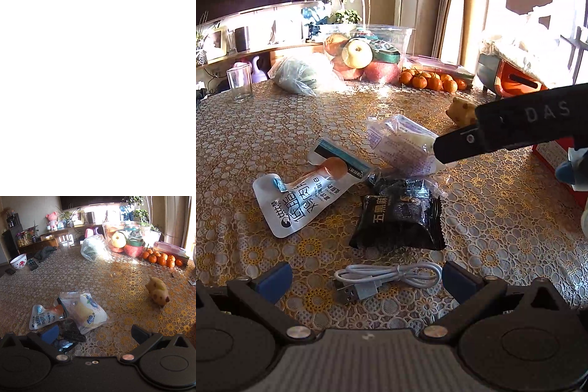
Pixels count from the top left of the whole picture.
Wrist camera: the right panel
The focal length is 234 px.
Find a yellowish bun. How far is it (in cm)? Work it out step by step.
Location: (401, 145)
Edge pixels: (367, 123), (445, 168)
Size in the image = √((445 - 367)² + (168 - 123)²) = 90 px
True size ≈ 8.6 cm
Distance from the camera = focal length × true size / size in the image = 234 × 8.6 / 90 = 22.4 cm
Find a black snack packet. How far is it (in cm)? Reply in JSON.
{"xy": [398, 223], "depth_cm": 16.6}
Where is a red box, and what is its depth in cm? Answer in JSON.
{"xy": [557, 159], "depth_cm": 27.2}
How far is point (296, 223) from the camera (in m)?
0.194
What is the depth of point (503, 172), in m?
0.272
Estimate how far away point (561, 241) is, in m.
0.193
